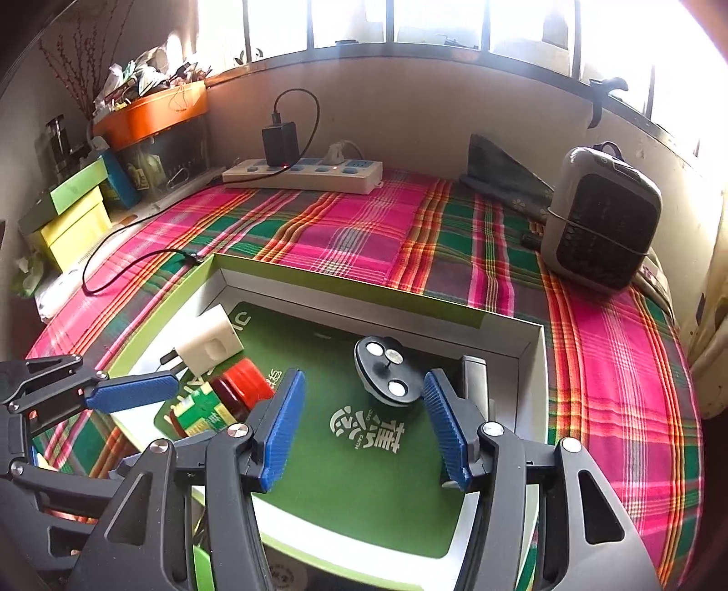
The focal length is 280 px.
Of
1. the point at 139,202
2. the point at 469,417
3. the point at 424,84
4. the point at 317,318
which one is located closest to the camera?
the point at 469,417

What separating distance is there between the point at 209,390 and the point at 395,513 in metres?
0.110

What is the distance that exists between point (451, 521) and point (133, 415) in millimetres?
207

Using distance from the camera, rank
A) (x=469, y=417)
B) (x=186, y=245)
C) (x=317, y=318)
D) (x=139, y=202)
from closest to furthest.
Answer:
(x=469, y=417)
(x=317, y=318)
(x=186, y=245)
(x=139, y=202)

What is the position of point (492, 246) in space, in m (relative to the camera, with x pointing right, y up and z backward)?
(0.137, 0.062, -0.267)

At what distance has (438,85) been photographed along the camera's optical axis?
298 millimetres

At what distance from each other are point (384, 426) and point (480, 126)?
0.400 m

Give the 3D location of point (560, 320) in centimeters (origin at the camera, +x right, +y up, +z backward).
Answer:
(16.7, -1.3, -19.3)

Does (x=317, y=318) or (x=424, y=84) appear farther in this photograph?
(x=424, y=84)

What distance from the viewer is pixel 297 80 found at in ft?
1.156

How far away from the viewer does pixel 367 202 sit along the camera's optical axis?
0.331m

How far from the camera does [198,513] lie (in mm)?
98

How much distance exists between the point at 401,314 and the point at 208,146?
601 millimetres

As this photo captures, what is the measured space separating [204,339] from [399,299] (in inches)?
4.71

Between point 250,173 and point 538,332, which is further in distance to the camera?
point 250,173

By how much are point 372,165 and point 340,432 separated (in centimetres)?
34.8

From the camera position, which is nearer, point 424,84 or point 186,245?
point 186,245

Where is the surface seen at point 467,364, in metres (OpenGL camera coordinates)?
(0.054, -0.030, -0.134)

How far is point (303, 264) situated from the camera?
24.2cm

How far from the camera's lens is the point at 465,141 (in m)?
0.343

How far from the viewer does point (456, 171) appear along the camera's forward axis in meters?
0.382

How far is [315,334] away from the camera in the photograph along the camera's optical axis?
186mm

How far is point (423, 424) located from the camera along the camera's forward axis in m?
0.141
